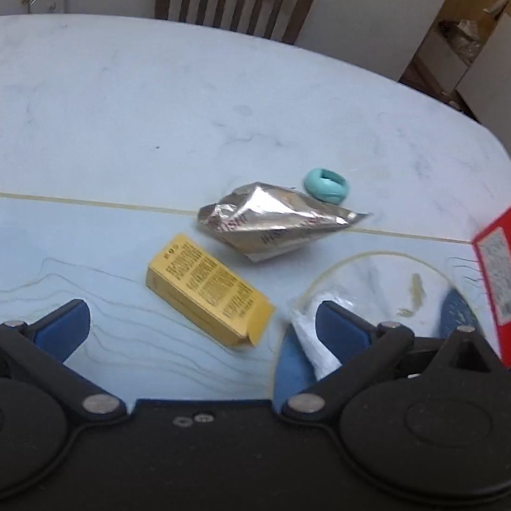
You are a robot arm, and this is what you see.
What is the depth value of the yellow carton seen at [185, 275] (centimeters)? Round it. Estimated at 20 cm.
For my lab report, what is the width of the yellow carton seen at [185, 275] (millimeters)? About 40 mm, judging by the image.
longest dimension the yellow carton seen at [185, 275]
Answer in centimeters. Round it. About 8 cm.
